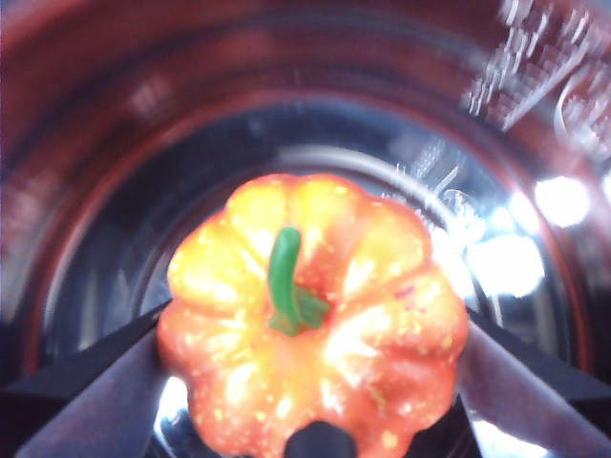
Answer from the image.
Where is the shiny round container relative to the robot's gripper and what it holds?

Under them.

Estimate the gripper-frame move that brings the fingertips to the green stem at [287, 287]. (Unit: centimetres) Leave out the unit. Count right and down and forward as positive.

-0.5, -2.9, -3.8

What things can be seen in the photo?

A small orange pumpkin with a green stem, the gripper's fingers and a shiny round container are in view.

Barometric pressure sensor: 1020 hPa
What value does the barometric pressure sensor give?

The barometric pressure sensor reads 1020 hPa.

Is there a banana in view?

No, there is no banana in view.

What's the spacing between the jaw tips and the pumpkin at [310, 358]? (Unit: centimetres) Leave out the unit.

3.9

